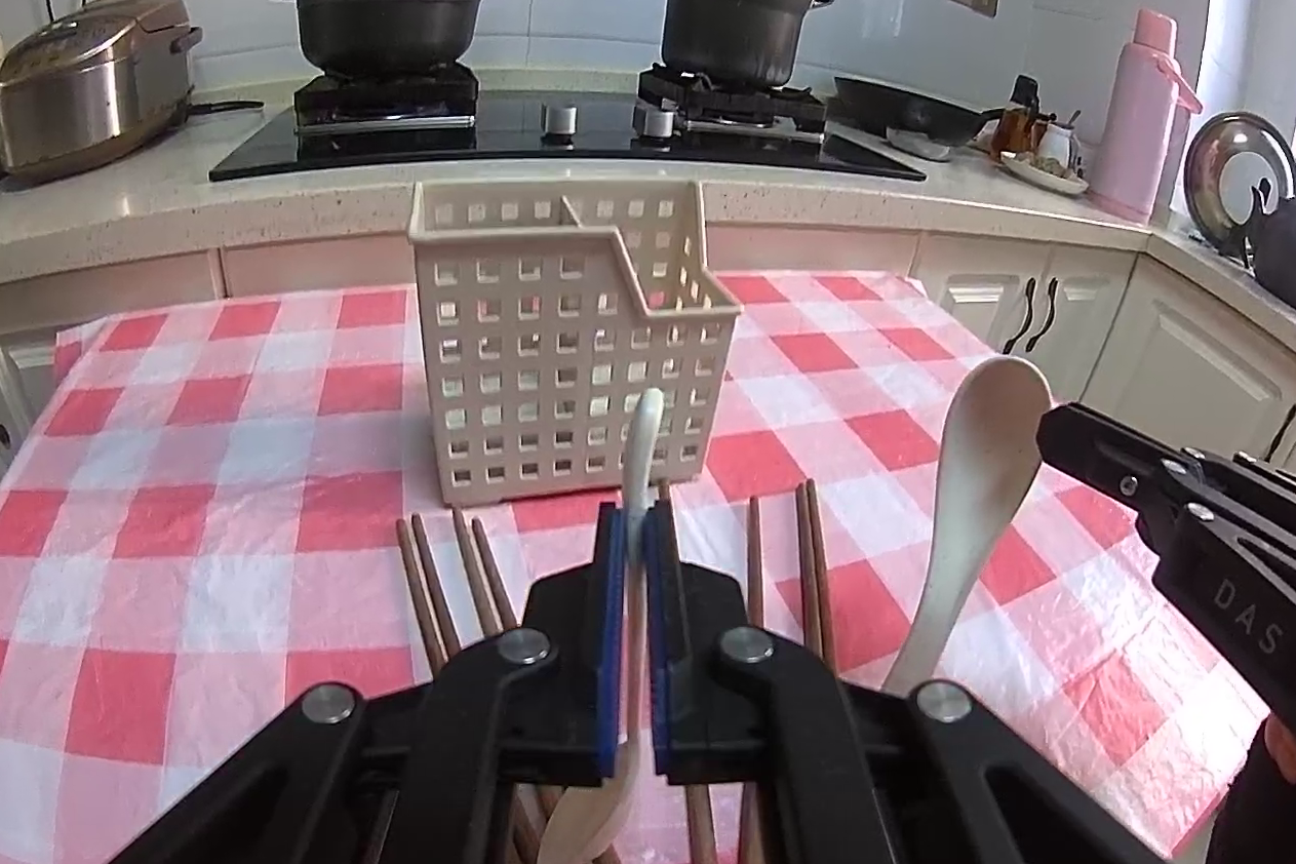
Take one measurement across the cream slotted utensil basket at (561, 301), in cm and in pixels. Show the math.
True size ≈ 14.1 cm
Opposite edges: (424, 347), (739, 310)
Size in the image = √((739 - 424)² + (347 - 310)²) = 317 px
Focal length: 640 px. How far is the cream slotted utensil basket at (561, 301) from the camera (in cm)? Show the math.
Depth = focal length × true size / size in the image = 640 × 14.1 / 317 = 28.5 cm
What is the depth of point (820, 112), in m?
0.776
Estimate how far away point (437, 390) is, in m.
0.268
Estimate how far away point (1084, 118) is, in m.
1.124
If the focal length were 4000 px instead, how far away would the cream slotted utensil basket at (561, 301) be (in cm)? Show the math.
Depth = focal length × true size / size in the image = 4000 × 14.1 / 317 = 177.9 cm
